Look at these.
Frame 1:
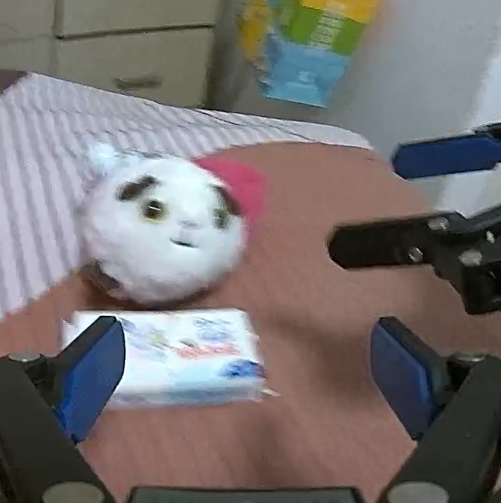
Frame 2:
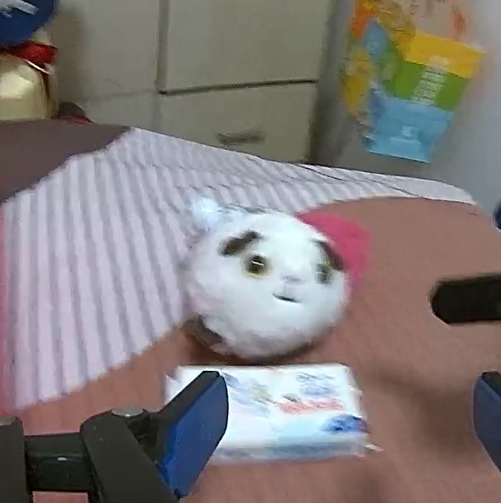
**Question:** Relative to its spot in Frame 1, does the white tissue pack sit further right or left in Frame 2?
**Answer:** right

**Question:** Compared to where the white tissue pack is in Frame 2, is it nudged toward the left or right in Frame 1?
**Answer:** left

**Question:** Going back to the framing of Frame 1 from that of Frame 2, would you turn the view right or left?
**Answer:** right

